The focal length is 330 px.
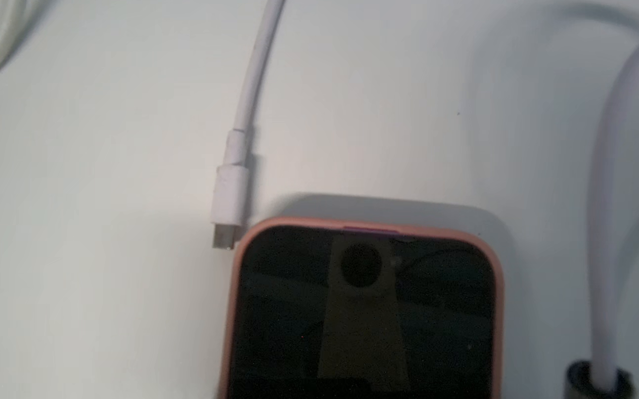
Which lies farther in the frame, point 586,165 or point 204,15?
point 204,15

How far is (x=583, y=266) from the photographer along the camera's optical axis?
9.3 cm

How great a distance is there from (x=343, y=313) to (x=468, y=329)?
1.33 inches

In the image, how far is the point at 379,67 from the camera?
0.111 m

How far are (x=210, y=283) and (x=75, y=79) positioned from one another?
0.077 metres

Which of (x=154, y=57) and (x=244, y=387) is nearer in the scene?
(x=244, y=387)

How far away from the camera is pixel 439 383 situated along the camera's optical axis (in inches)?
3.24

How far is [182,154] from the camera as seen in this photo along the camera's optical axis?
0.113 meters

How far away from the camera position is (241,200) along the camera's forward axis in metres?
0.106

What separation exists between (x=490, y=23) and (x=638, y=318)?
3.84 inches

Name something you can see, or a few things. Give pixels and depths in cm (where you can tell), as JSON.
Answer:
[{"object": "plug", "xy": [230, 192], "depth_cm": 10.6}, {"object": "pink-cased phone", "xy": [361, 335], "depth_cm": 8.7}, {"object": "charging cable", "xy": [263, 54]}, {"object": "bench", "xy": [79, 259], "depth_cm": 11.0}]

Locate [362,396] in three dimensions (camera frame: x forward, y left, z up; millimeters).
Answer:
(84, -11, -49)

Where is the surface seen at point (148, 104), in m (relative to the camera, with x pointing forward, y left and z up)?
(0.117, 0.054, 0.028)

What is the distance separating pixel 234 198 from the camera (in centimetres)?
10.6

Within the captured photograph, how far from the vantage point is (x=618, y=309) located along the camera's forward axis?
0.089 m

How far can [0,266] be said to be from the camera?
11.2 centimetres

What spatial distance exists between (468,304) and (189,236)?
0.279 ft

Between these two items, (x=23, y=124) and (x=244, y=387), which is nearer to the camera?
(x=244, y=387)
